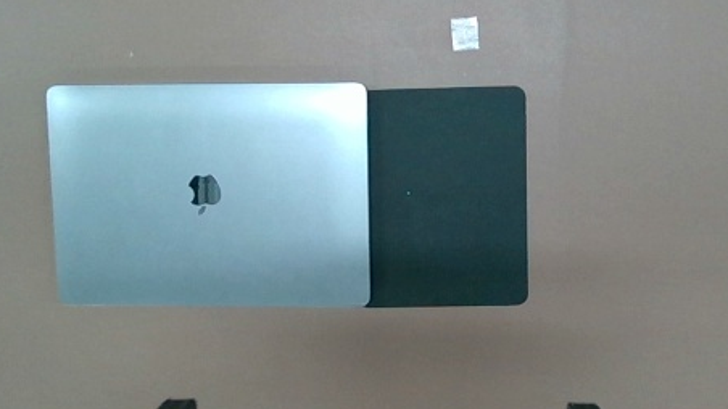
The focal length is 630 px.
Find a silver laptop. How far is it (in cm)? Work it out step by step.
Pixel: (200, 194)
Edge pixels: (52, 195), (368, 195)
Apparent size = 368 − 52 = 316 px
Physical size ≈ 30.1 cm
Distance from the camera = focal length × physical size ÷ apparent size = 630 × 30.1 ÷ 316 = 60.0 cm
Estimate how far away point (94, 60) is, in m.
0.588
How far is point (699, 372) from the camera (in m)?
0.597
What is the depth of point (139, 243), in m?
0.589
